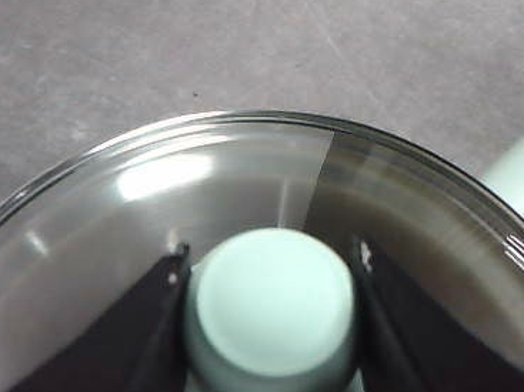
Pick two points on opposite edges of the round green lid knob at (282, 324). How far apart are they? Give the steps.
Physical size: about 2.6 cm
Edges: (184, 324), (353, 324)
Size in pixels = 353 - 184 = 169 px
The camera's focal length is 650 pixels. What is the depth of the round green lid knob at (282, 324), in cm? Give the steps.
Depth = focal length * physical size / size in pixels = 650 * 2.6 / 169 = 10.0 cm
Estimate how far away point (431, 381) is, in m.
0.076
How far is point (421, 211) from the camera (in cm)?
17.1
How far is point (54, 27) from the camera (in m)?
0.429
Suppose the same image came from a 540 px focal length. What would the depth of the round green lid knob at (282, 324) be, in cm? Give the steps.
Depth = focal length * physical size / size in pixels = 540 * 2.6 / 169 = 8.3 cm
